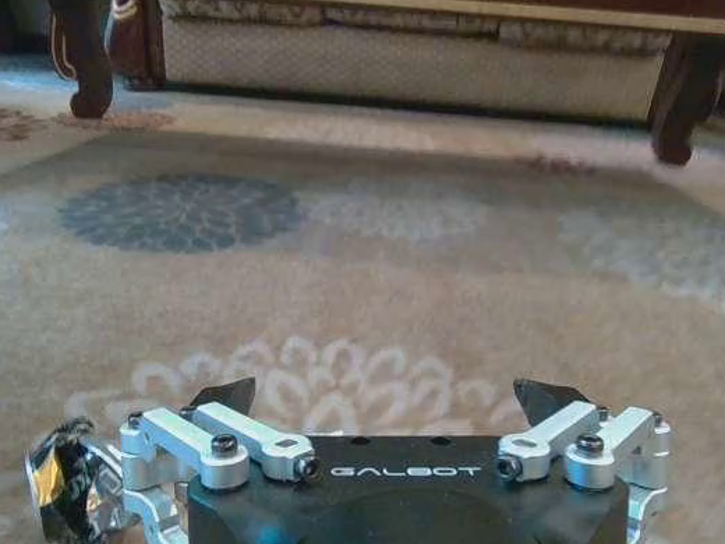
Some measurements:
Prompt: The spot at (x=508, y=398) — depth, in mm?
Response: Somewhere near 480 millimetres.

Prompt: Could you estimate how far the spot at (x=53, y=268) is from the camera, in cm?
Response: The camera is 63.8 centimetres from the spot at (x=53, y=268).

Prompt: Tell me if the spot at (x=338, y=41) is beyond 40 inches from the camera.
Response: yes

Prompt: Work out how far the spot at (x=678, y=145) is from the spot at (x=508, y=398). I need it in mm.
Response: Just about 1215 millimetres.

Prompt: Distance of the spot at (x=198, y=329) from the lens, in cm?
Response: The spot at (x=198, y=329) sits about 54.3 centimetres away.

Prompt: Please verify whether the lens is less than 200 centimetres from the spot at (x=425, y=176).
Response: yes

